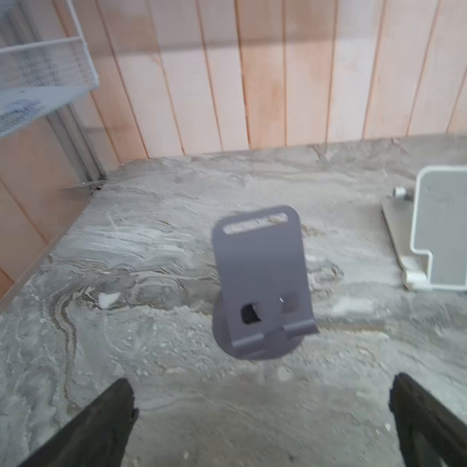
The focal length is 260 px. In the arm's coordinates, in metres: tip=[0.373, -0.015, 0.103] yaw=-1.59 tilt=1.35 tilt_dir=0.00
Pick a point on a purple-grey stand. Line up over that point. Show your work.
Purple-grey stand: pixel (259, 275)
Where the gripper would land: (274, 466)
Error right in the image ~ -0.002 m
Error up in the image ~ 0.080 m
Image right, in the arm's axes = (cos(yaw), sin(yaw)) = (cos(-1.59), sin(-1.59)) = (-0.019, -1.000)
Image up, in the arm's axes = (-sin(yaw), cos(yaw)) = (1.000, -0.019)
Move = error right * image right + error up * image up = -0.002 * (-0.019, -1.000) + 0.080 * (1.000, -0.019) = (0.080, 0.000) m
Goal = tip + move = (0.373, -0.015) + (0.080, 0.000) = (0.453, -0.015) m
Length of the move = sqrt(0.080**2 + 0.000**2) = 0.080 m
Already lined up (within 0.02 m)? 0.080 >= 0.02, so no
